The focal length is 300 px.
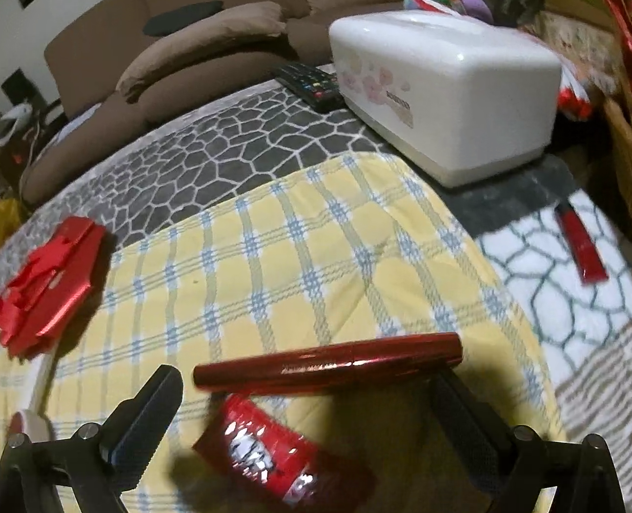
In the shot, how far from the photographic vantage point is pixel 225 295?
0.17 meters

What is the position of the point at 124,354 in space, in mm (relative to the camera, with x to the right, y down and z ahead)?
(-121, 60, 155)

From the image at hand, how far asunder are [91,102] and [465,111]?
1.55 meters

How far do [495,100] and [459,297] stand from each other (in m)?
0.11

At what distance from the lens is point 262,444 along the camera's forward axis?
0.351 feet

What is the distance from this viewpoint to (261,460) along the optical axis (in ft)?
0.34

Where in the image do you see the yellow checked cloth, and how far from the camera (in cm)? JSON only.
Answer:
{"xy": [264, 259], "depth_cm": 17.5}

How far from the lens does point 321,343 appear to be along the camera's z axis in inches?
5.29

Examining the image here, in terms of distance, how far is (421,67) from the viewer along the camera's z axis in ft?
0.43

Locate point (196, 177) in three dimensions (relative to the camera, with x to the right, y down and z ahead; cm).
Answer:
(-11.1, -7.6, 25.9)

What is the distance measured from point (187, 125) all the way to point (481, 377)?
16.56 inches

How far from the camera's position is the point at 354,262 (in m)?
0.16

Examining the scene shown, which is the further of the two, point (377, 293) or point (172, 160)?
point (172, 160)

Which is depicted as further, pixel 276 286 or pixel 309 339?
pixel 276 286

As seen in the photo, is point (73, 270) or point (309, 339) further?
point (73, 270)

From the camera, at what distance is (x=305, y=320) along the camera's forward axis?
0.14m

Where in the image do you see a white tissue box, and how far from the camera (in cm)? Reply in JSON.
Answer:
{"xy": [445, 88], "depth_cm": 12.5}

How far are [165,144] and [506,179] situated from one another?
375mm

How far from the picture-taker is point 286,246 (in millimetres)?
177
